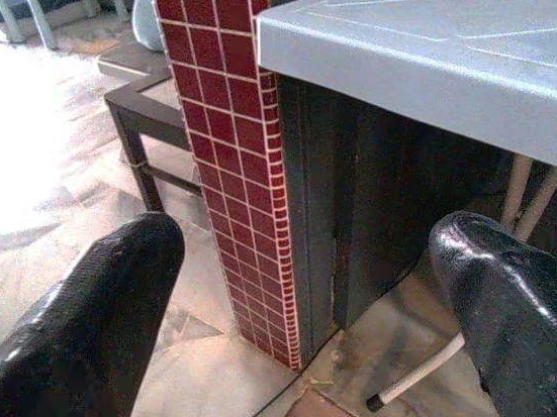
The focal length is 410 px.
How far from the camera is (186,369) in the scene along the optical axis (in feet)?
2.892

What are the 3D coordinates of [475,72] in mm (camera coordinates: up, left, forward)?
(80, -116, 241)

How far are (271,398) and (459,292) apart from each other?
2.714 feet

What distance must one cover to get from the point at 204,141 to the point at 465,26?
0.353 metres

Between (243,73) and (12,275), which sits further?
(12,275)

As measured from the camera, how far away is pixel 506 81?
0.756 ft

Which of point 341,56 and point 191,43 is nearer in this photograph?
point 341,56

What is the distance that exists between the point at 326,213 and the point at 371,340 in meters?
0.393

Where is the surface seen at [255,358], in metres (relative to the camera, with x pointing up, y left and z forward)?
(-0.328, 0.050, 0.888)

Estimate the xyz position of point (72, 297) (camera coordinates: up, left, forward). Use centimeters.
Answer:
(-1.4, 3.2, 6.5)

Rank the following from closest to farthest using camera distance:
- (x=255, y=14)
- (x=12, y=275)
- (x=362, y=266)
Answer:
(x=255, y=14), (x=362, y=266), (x=12, y=275)

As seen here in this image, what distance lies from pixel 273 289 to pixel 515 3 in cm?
51.0

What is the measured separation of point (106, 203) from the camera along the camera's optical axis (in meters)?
1.320

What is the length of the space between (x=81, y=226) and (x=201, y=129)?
0.878 metres

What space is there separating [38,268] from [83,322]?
1.250 m

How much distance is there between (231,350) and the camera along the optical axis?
905mm

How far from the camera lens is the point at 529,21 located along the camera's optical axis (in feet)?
0.982

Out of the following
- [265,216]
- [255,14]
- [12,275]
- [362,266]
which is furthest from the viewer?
[12,275]

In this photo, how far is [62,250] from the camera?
1.176m

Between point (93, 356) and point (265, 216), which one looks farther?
point (265, 216)

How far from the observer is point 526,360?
0.215ft

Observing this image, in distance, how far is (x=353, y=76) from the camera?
0.995 ft

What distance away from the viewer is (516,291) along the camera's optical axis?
6.8 centimetres
